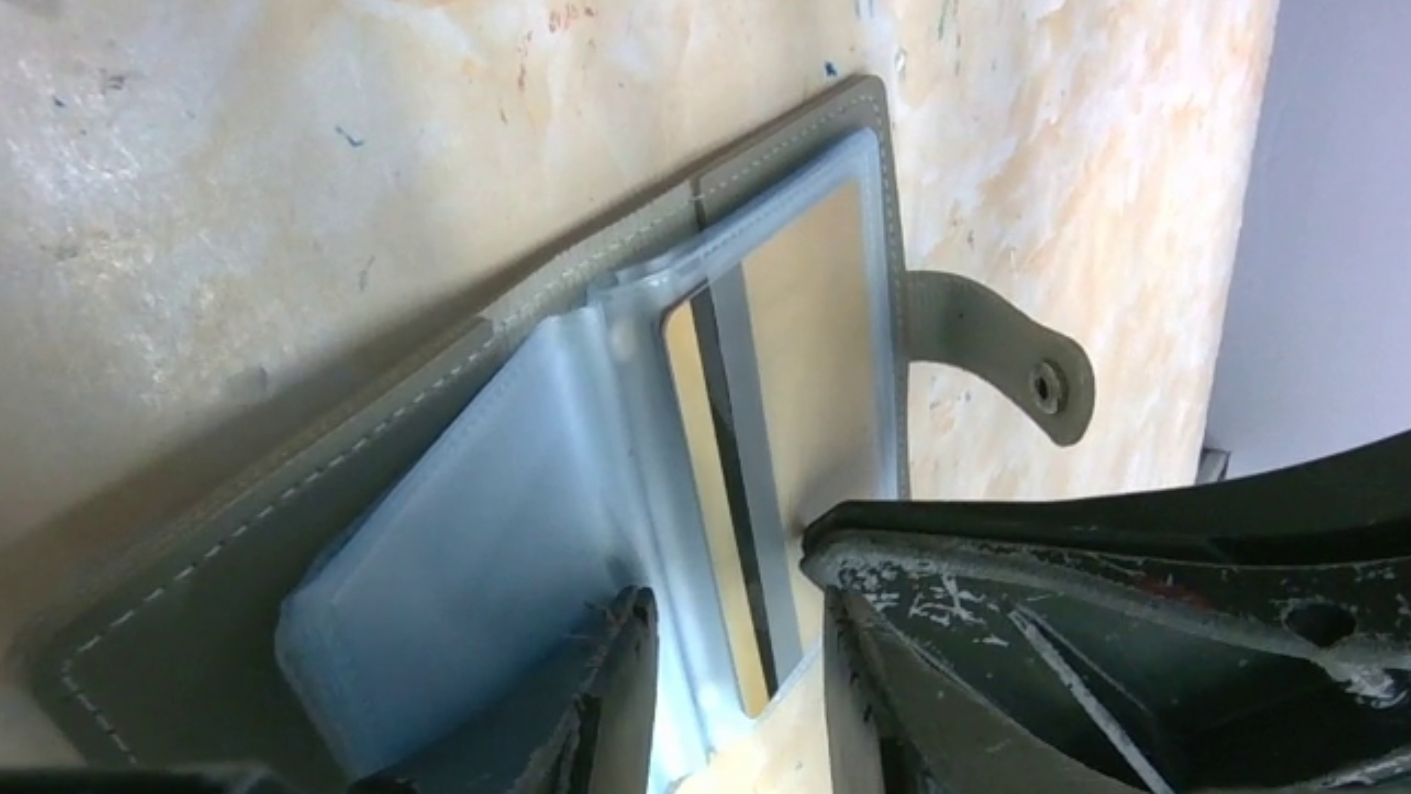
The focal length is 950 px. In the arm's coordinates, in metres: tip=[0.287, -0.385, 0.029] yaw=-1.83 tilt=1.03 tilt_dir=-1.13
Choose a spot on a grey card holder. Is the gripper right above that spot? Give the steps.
Grey card holder: pixel (704, 344)
Going straight down, the gripper lands at: (685, 594)
Error right in the image ≈ 0.002 m
Error up in the image ≈ 0.041 m
Image right, in the arm's axes = (cos(yaw), sin(yaw)) = (cos(-1.83), sin(-1.83)) = (-0.256, -0.967)
Image up, in the arm's axes = (-sin(yaw), cos(yaw)) = (0.967, -0.256)
Move = error right * image right + error up * image up = 0.002 * (-0.256, -0.967) + 0.041 * (0.967, -0.256) = (0.039, -0.012) m
Target = tip + move = (0.287, -0.385) + (0.039, -0.012) = (0.326, -0.397) m
Length of the move = sqrt(0.039^2 + (-0.012)^2) = 0.041 m
Lined up (within 0.02 m)? 0.041 >= 0.02, so no
